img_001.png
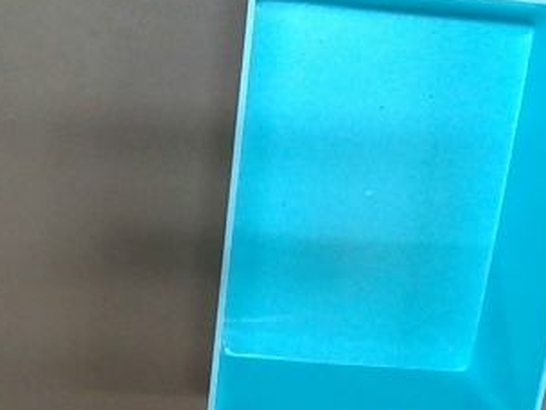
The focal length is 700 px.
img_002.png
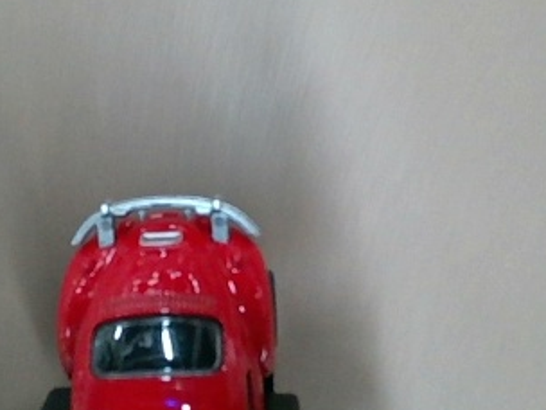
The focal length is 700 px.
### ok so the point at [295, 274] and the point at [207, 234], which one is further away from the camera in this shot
The point at [295, 274].

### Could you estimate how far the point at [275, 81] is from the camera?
17.7 centimeters.

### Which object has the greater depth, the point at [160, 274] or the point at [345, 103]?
The point at [345, 103].

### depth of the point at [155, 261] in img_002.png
14.3 centimeters.

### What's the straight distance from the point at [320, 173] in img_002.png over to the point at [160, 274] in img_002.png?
5.7 centimeters.

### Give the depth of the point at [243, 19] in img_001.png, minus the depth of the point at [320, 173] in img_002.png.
34.0 centimeters.

